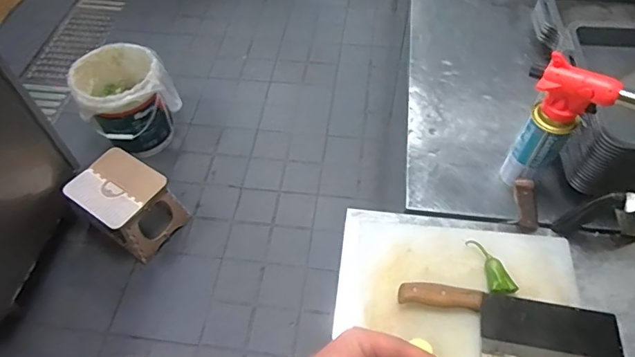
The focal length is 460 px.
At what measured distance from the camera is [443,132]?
2.898 ft

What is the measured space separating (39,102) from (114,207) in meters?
1.15

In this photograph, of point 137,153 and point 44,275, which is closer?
point 44,275

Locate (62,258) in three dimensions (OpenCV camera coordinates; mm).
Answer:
(-922, 289, 1658)

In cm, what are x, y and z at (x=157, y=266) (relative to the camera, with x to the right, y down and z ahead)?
(-56.7, 31.2, 162.2)

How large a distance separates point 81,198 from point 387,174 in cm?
114.1

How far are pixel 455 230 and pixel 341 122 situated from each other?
4.598ft

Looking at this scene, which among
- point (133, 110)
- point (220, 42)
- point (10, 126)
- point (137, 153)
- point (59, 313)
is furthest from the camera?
point (220, 42)

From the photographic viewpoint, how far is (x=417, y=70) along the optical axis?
0.99 metres

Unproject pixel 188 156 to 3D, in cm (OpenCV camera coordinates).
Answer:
(-53.9, -9.4, 191.4)

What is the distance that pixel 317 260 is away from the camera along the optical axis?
5.546 ft

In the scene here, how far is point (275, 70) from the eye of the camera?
2.29m

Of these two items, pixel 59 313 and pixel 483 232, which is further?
pixel 59 313

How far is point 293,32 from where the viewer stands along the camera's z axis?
8.023 feet

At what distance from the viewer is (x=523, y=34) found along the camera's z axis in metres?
1.07

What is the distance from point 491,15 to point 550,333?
78.4 centimetres

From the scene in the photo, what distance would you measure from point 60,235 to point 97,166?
384 mm

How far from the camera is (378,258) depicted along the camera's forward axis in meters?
0.72

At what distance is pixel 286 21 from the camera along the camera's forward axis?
8.155ft

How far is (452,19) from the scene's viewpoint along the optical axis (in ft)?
3.67

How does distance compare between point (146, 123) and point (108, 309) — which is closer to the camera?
point (108, 309)

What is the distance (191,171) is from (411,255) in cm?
133.3

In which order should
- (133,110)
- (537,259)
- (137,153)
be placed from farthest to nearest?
(137,153) → (133,110) → (537,259)
